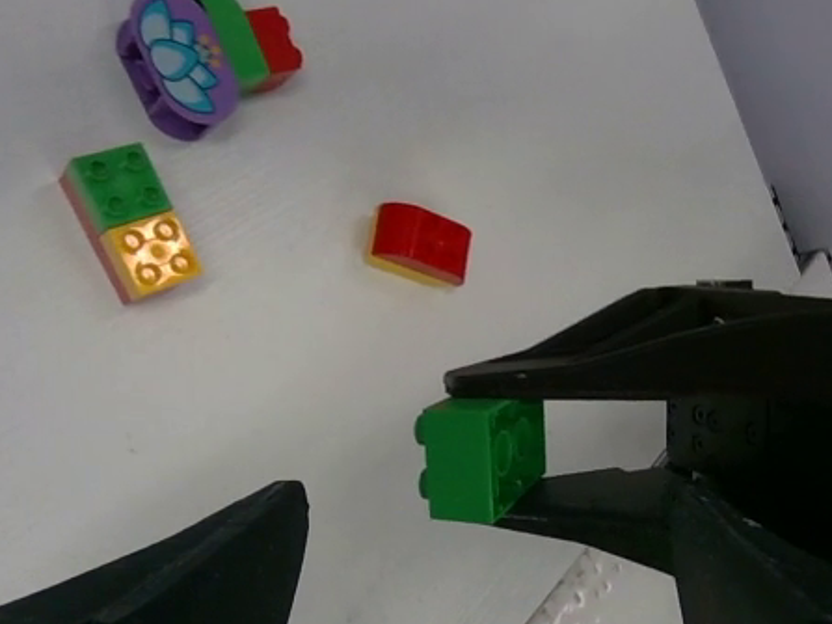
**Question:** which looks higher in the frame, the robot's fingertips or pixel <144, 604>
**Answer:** the robot's fingertips

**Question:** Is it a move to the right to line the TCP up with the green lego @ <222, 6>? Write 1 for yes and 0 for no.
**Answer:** 0

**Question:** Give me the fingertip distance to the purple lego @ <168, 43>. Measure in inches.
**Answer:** 12.2

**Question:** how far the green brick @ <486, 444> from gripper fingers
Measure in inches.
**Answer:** 1.7

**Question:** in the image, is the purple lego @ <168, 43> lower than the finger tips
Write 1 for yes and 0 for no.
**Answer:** 0

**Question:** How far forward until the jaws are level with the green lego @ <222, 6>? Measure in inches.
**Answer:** 11.7

